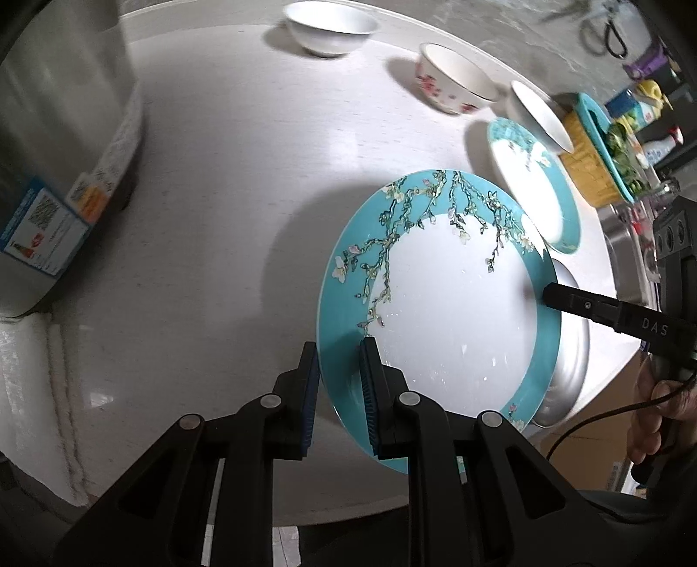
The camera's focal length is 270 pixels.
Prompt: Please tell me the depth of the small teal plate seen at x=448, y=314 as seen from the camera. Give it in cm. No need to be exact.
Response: 16 cm

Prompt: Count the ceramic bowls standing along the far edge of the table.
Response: There are three ceramic bowls along the far edge of the table.

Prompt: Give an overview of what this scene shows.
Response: Black grippers are at work over a pale table, with a large turquoise-rimmed plate held up in front of the camera. Several bowls and another turquoise-rimmed plate sit along the table's edge, with a large metal container on the left. A sink area and a basket are visible on the right, along with a person's hand.

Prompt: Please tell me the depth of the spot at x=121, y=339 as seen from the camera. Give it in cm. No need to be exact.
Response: 16 cm

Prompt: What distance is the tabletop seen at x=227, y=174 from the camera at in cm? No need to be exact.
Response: 22 cm

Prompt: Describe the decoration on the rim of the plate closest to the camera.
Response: Its rim is decorated with green-brown branches bearing pale blossoms on a turquoise background.

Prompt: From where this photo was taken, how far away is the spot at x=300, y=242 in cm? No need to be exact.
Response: 22 cm

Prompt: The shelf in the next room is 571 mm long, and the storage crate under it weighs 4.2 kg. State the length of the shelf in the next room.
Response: The shelf in the next room is 571 mm long.

